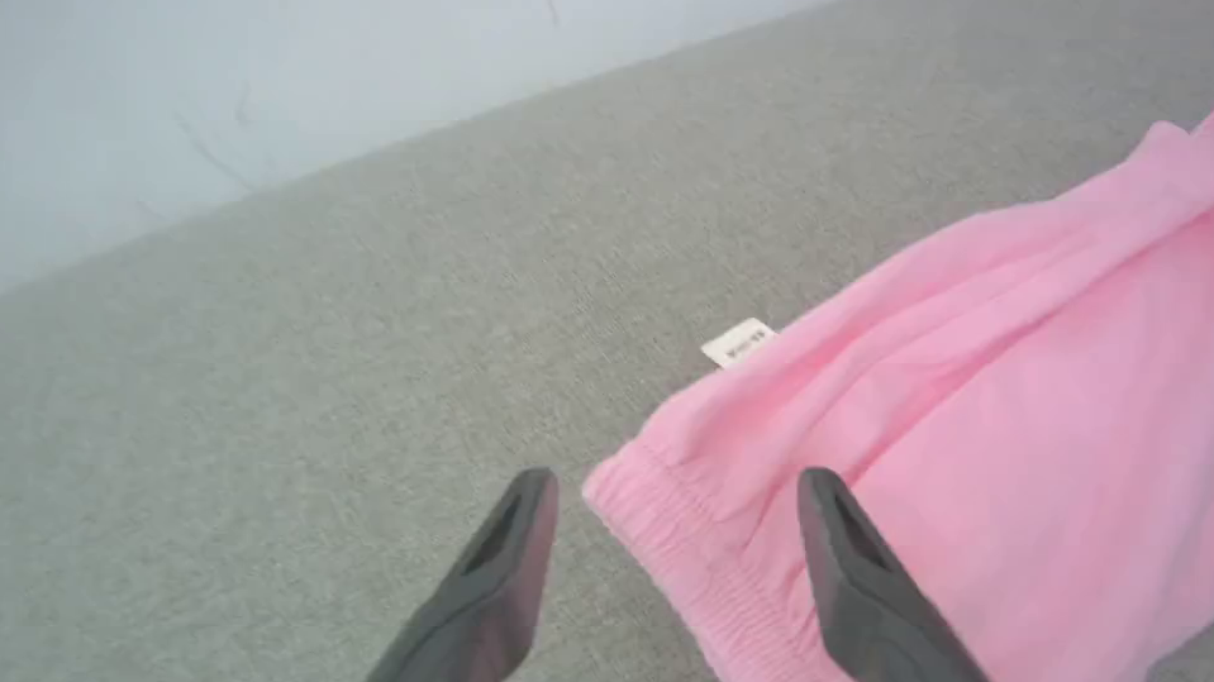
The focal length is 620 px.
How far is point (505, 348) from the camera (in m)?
0.239
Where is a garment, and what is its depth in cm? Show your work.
Pixel: (1105, 392)
Endpoints: (935, 234), (1192, 636)
Apparent size = sqrt((1192 - 935)^2 + (636 - 234)^2) = 477 px
Real size ≈ 15.2 cm
Distance from the camera = focal length * real size / apparent size = 620 * 15.2 / 477 = 19.8 cm
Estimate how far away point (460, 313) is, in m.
0.256
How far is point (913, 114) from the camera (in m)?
0.334
